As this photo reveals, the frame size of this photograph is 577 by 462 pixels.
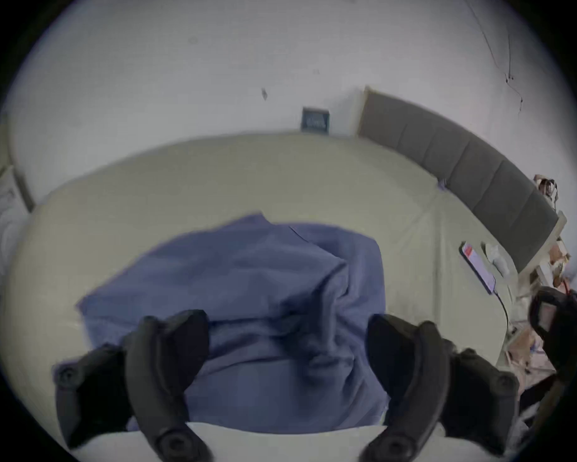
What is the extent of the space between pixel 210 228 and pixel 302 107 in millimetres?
873

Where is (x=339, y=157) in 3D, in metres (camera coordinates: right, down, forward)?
(0.176, -0.256, 0.573)

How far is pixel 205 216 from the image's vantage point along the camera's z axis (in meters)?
0.290

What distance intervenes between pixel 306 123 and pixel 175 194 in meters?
0.829

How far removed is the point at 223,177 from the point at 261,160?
0.468 ft

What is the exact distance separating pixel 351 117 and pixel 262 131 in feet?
1.930

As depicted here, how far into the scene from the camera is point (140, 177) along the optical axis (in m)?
0.397

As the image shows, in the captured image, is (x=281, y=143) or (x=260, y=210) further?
(x=281, y=143)

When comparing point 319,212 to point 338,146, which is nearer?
point 319,212

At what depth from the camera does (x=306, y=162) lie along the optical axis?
19.71 inches

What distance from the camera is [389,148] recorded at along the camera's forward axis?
754 mm

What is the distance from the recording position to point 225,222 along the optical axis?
11.23 inches

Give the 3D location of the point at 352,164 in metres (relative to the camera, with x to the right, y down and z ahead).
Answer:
(0.213, -0.221, 0.542)

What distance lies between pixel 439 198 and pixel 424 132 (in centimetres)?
35.8

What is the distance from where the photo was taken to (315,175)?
445 millimetres

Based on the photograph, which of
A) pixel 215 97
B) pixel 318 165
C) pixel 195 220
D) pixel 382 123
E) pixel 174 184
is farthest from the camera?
pixel 382 123

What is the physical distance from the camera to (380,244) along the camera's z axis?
0.288 meters

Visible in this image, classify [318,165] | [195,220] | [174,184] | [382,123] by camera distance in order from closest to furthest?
[195,220], [174,184], [318,165], [382,123]

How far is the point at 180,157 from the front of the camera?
49.5 centimetres

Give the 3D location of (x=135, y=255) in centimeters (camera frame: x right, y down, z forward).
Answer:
(-24.2, 3.7, 21.1)

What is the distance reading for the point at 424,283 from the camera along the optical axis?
23.6cm

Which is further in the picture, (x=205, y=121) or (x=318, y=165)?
(x=205, y=121)

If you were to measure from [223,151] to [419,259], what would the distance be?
614 mm
